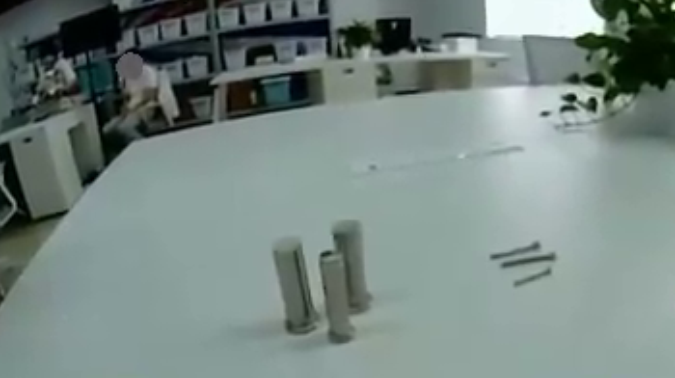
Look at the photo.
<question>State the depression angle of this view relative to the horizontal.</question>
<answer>21 degrees</answer>
